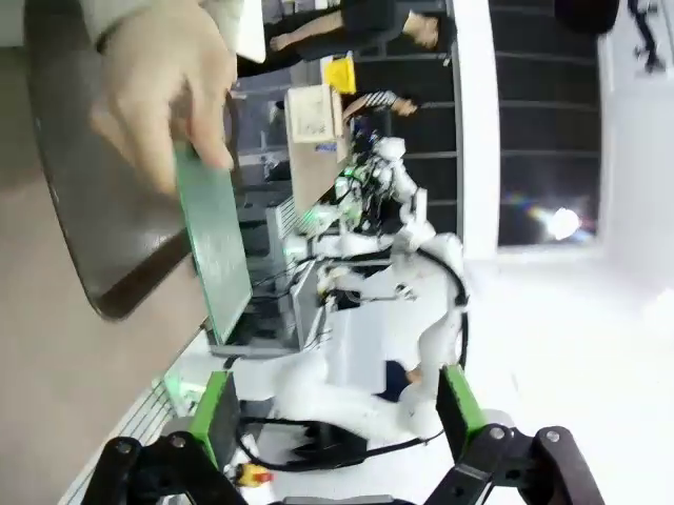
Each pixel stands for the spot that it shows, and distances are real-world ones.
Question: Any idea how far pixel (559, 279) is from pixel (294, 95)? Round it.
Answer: About 509 centimetres, straight-line.

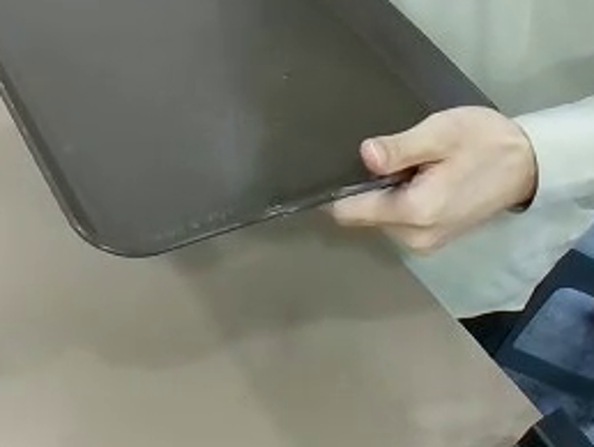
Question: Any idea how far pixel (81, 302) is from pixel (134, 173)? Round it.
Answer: About 18 centimetres, straight-line.

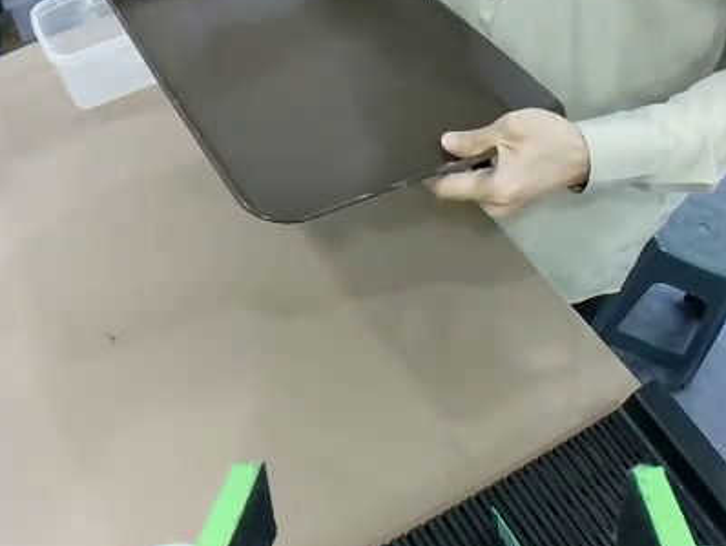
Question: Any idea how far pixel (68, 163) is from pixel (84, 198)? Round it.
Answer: About 7 centimetres, straight-line.

